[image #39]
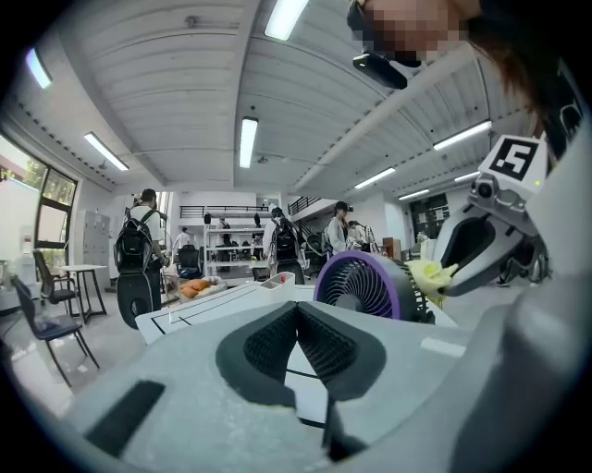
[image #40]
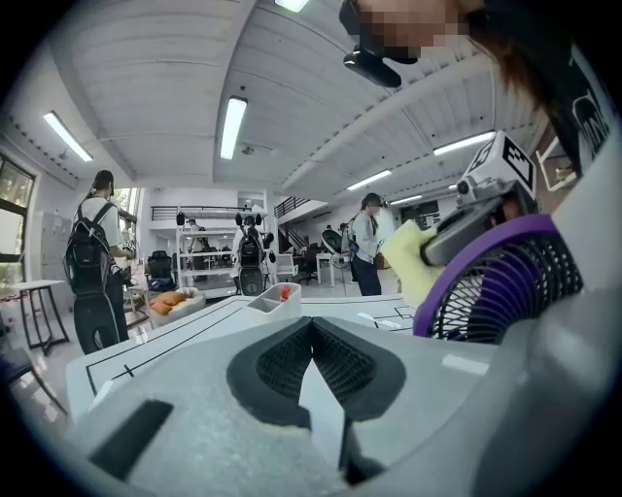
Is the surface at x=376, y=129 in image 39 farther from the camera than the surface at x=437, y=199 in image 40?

no

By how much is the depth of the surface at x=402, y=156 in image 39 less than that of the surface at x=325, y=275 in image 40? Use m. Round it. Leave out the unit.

1.7

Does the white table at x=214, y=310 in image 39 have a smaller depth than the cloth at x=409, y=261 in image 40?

no

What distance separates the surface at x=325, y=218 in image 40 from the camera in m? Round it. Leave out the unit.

5.3

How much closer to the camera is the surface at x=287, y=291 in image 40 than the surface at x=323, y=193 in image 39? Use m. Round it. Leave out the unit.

4.4

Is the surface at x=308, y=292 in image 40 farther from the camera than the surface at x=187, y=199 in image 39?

no

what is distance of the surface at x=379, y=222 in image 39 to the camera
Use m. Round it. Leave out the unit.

4.5

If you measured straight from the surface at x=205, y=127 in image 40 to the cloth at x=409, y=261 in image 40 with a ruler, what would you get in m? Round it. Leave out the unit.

2.8

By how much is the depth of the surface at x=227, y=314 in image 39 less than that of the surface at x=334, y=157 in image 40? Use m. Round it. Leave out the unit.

2.5

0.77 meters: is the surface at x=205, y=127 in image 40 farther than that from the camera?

yes

